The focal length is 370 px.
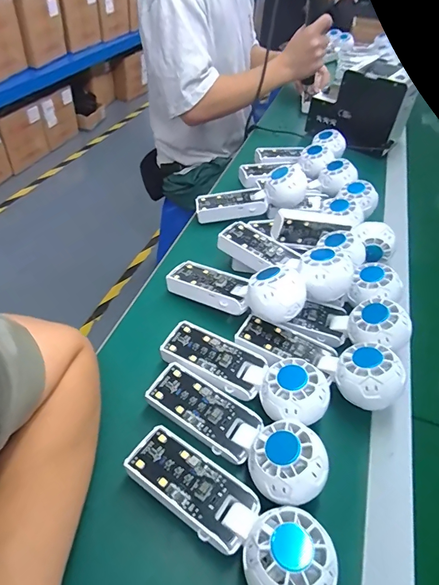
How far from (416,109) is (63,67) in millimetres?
1726

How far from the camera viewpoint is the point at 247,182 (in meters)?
0.648

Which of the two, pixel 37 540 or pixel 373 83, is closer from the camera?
pixel 37 540

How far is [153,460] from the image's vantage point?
12.42 inches

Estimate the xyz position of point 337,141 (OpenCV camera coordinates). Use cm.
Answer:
(22.0, -28.1, 70.0)

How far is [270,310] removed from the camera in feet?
1.285

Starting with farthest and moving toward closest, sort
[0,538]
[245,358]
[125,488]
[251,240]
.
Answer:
[251,240]
[245,358]
[125,488]
[0,538]

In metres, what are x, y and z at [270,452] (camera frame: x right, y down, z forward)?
(0.040, 0.127, 0.297)

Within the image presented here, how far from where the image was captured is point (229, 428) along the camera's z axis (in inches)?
13.58

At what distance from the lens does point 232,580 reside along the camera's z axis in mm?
287

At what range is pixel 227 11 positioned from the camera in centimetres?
81.9

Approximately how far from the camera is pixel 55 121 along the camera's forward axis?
208.0 centimetres

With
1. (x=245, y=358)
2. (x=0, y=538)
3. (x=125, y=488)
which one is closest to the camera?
(x=0, y=538)

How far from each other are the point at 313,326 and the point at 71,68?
2.139 metres

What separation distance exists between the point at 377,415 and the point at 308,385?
9.9 centimetres

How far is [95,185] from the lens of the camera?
1789 mm

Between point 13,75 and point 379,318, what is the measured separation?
6.522ft

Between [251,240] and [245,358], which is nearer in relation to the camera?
[245,358]

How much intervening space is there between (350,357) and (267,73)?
2.354 ft

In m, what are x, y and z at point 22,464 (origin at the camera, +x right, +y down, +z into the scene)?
(-0.136, 0.119, 0.259)

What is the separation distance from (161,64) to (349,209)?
22.25 inches

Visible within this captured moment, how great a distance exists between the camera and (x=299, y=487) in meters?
0.285

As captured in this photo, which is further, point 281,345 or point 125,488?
point 281,345
